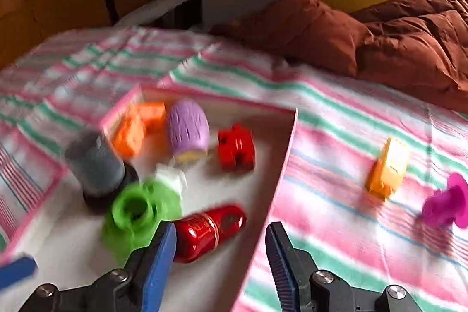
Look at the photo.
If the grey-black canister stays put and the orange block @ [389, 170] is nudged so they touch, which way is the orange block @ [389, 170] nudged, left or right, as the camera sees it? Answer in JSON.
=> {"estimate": "left"}
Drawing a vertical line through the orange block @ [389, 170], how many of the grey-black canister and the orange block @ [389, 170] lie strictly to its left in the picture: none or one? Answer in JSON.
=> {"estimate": "one"}
